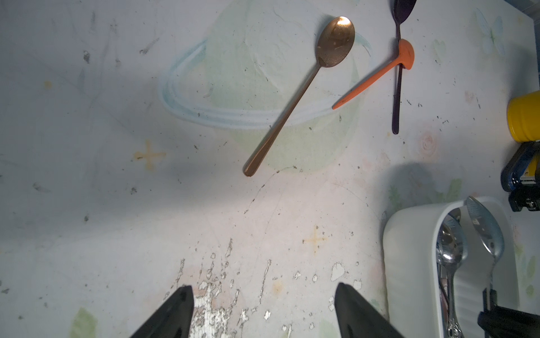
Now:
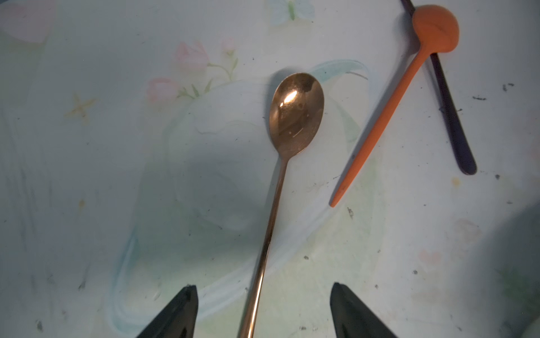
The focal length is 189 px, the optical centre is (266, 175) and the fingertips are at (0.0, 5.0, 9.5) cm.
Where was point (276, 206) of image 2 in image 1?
[305, 89]
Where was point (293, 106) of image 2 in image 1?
[344, 29]
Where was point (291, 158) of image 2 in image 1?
[322, 67]
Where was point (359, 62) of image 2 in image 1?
[369, 45]
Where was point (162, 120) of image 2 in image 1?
out of view
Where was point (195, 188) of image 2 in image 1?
[259, 44]
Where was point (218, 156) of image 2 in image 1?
[281, 35]
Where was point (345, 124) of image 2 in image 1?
[353, 70]
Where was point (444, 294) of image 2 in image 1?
[367, 185]
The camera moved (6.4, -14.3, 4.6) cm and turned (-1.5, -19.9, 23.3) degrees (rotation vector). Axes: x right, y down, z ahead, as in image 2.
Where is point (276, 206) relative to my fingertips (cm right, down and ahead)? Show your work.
Same point in image 1: (305, 89)
Lens distortion: small
Corrected for the turn = (305, 89) rotated by (1.5, 19.9, -23.3) degrees = (335, 50)
Parallax in y = 50 - 206 = -156 px
Pixels from centre = 50 - 175 = -125 px
Depth = (focal length · move down - pixels from centre · move ahead) / parallax = (189 · (-14.3) - (-125) · 4.6) / (-156) = (-2702.7 - (-575)) / (-156) = -2127.7 / (-156) = 13.6 cm
Right of the camera ≈ 0.8 cm
Down from the camera ≈ 2.1 cm
From the fingertips = (right, down, depth) - fingertips = (0.8, 2.1, 13.6) - (0.0, 5.0, 9.5) = (0.8, -2.9, 4.1) cm
Between the fingers? no
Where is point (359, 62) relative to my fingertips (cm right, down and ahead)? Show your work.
Same point in image 1: (369, 45)
Lens distortion: small
Corrected for the turn = (369, 45) rotated by (1.5, 19.9, -23.3) degrees = (392, -49)
Parallax in y = -49 - 62 = -111 px
Pixels from centre = -49 - 175 = -224 px
Depth = (focal length · move down - pixels from centre · move ahead) / parallax = (189 · (-14.3) - (-224) · 4.6) / (-111) = (-2702.7 - (-1030.4)) / (-111) = -1672.3 / (-111) = 15.1 cm
Right of the camera ≈ 7.4 cm
Down from the camera ≈ -8.5 cm
From the fingertips = (right, down, depth) - fingertips = (7.4, -8.5, 15.1) - (0.0, 5.0, 9.5) = (7.4, -13.5, 5.6) cm
Between the fingers? no
